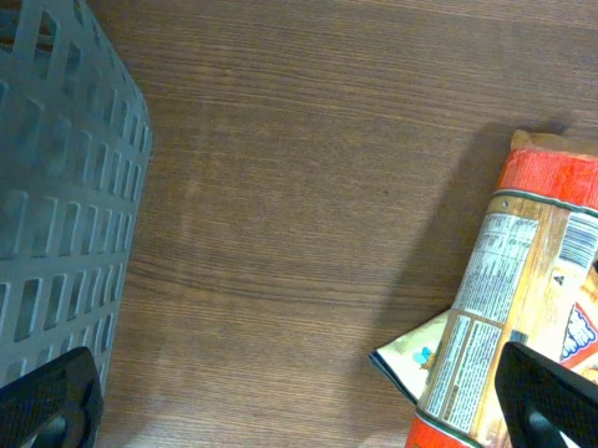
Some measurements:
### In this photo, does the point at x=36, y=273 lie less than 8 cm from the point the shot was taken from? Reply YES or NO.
NO

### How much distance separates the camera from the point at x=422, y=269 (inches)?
13.6 in

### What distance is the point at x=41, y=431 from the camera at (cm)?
8.1 cm

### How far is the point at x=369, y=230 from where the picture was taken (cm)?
34.6 cm

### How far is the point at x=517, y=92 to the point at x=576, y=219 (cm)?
13.2 cm

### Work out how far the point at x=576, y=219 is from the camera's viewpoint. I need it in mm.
286 mm

